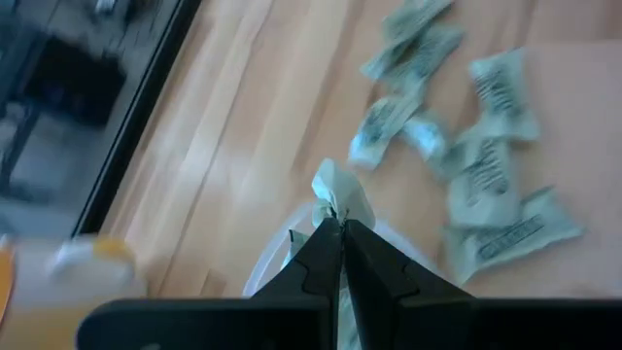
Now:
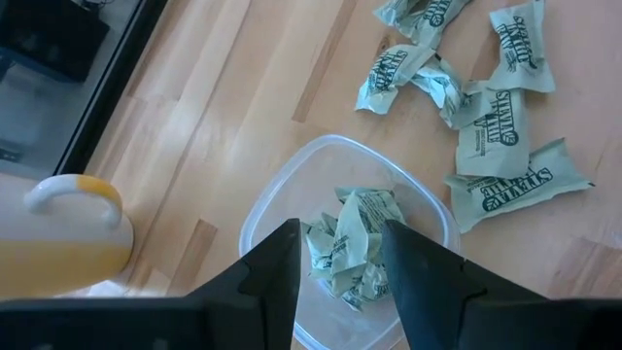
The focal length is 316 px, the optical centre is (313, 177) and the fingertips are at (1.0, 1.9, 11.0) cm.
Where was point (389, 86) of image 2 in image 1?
[379, 138]
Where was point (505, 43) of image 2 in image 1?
[486, 92]
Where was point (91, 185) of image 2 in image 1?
[106, 249]
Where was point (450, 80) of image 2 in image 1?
[437, 130]
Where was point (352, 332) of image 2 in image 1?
out of view
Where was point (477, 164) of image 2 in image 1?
[470, 213]
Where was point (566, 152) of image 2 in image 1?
[555, 198]
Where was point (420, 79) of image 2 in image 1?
[409, 129]
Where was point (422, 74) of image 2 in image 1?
[410, 124]
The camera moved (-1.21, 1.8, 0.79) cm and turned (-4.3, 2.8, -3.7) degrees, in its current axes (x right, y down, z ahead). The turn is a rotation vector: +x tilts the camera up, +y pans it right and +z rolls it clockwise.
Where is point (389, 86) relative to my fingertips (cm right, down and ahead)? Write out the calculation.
Match in image 1: (379, 138)
Lens distortion: small
Without the rotation = (379, 138) rotated by (4.3, -2.8, 3.7) degrees = (367, 118)
Shift in y = 118 − 86 = 32 px
Pixels from centre = 118 − 177 = -59 px
Depth = (focal length × move down − pixels from centre × move ahead) ÷ shift = (316 × 1.8 − (-59) × 0.79) ÷ 32 = (568.8 − (-46.61)) ÷ 32 = 615.41 ÷ 32 = 19.2 cm
Right of the camera = (x − centre x) × depth ÷ focal length = (389 − 313) × 19.2 ÷ 316 = 4.6 cm
Down from the camera = (y − centre y) × depth ÷ focal length = (86 − 177) × 19.2 ÷ 316 = -5.5 cm
From the fingertips = (right, down, depth) − fingertips = (4.6, -5.5, 19.2) − (1.0, 1.9, 11.0) = (3.6, -7.4, 8.2) cm
Would closing now pinch that exact spot? no
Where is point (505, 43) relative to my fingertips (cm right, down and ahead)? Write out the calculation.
Match in image 1: (486, 92)
Lens distortion: small
Without the rotation = (486, 92) rotated by (4.3, -2.8, 3.7) degrees = (476, 80)
Shift in y = 80 − 43 = 37 px
Pixels from centre = 80 − 177 = -97 px
Depth = (focal length × move down − pixels from centre × move ahead) ÷ shift = (316 × 1.8 − (-97) × 0.79) ÷ 37 = (568.8 − (-76.63)) ÷ 37 = 645.43 ÷ 37 = 17.4 cm
Right of the camera ≈ 10.7 cm
Down from the camera ≈ -7.6 cm
From the fingertips = (right, down, depth) − fingertips = (10.7, -7.6, 17.4) − (1.0, 1.9, 11.0) = (9.7, -9.5, 6.4) cm
Would closing now pinch that exact spot? no
